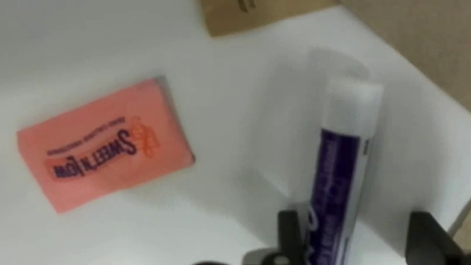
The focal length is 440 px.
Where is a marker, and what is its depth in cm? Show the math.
Pixel: (336, 187)
Opposite edges: (313, 178), (361, 188)
Size in the image = sqrt((361 - 313)^2 + (188 - 178)^2) = 49 px
True size: about 1.8 cm
Distance from the camera = focal length * true size / size in the image = 440 * 1.8 / 49 = 16.2 cm
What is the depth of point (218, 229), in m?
0.176
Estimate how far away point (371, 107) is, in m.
0.151
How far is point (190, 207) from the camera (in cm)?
17.3
